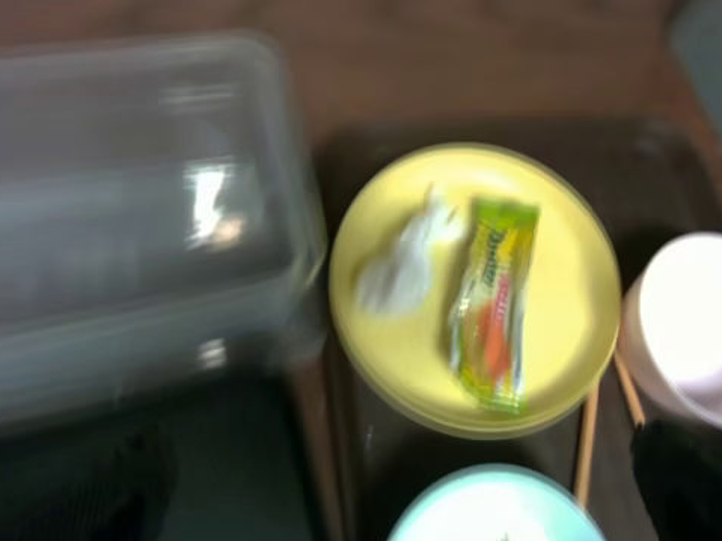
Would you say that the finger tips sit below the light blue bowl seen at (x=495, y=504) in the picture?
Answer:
no
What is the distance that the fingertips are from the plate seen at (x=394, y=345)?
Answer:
roughly 8.0 inches
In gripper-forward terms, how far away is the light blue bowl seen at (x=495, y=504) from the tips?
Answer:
roughly 4.6 inches
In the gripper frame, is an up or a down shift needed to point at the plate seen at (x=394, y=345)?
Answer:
down
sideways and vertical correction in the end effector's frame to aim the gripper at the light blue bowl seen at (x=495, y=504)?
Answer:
right by 2.1 inches; down by 6.5 inches
